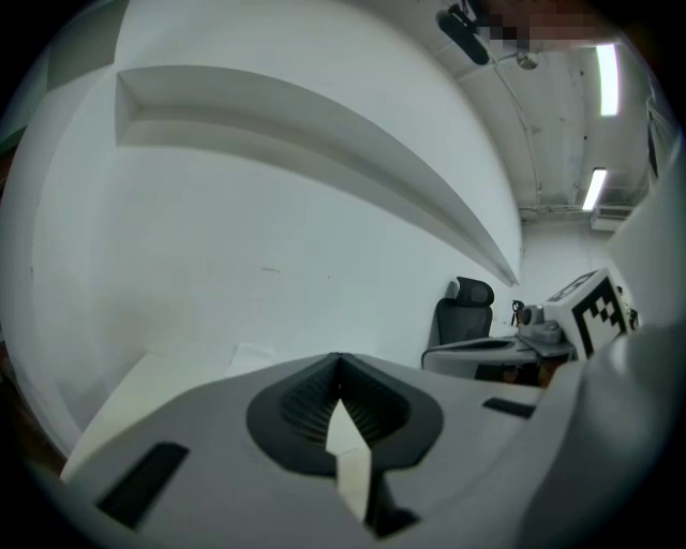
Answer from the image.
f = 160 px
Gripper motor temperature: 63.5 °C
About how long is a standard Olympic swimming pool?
A standard Olympic swimming pool is 50 metres long.
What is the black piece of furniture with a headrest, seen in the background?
An office chair
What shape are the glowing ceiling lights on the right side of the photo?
Long, thin rectangles
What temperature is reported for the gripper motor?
63.5 °C
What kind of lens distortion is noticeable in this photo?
Fisheye distortion
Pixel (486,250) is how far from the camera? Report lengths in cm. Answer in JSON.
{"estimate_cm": 118.2}
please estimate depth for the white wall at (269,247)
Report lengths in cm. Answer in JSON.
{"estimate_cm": 40.0}
